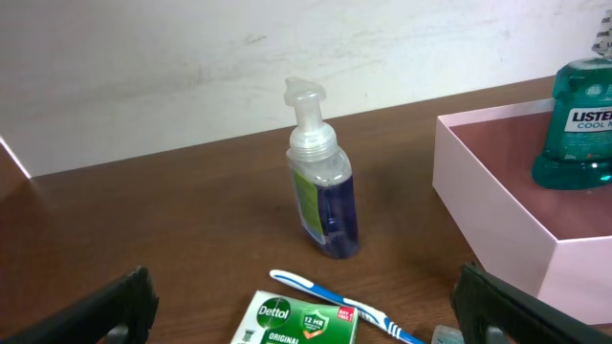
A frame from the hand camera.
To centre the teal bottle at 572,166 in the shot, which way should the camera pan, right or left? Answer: Right.
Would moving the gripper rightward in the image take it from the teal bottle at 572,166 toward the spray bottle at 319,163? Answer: No.
